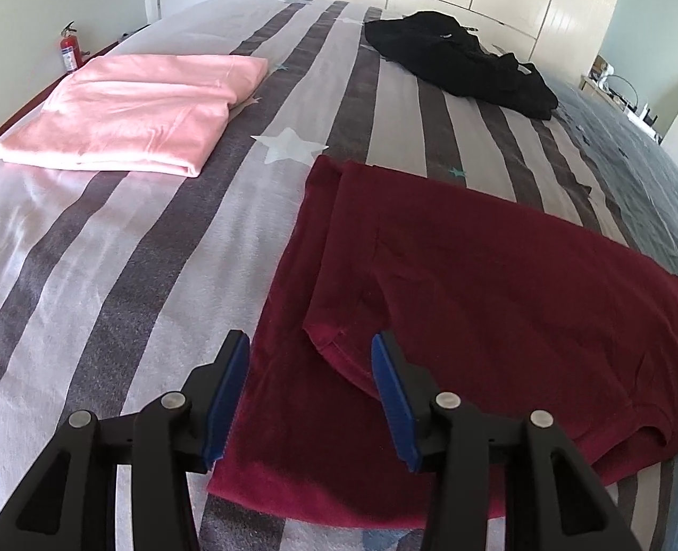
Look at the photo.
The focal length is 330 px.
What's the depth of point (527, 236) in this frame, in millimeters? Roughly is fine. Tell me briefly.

The distance from the camera to point (527, 236) is 232 millimetres.

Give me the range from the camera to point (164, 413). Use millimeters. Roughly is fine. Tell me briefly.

In camera coordinates, point (164, 413) has a depth of 69 millimetres.

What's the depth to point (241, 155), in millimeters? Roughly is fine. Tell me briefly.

Point (241, 155) has a depth from the camera of 263 millimetres.

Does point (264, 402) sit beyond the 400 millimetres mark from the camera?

No

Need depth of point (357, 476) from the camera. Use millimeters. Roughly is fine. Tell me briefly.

Along the camera's viewing axis, point (357, 476) is 138 millimetres out.

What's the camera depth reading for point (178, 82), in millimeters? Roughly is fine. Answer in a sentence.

From the look of it, point (178, 82) is 296 millimetres from the camera.

